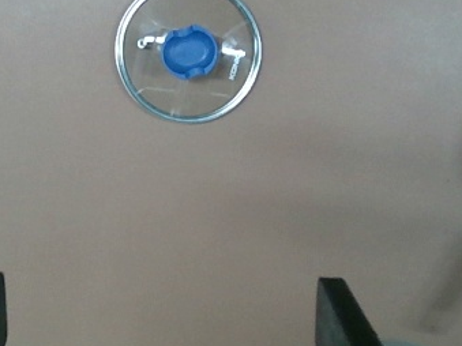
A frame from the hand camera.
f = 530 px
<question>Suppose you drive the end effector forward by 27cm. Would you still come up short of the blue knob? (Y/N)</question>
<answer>Y</answer>
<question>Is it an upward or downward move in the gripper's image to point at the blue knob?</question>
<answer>Up</answer>
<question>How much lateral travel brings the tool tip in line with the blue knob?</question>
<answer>0.3cm to the right</answer>
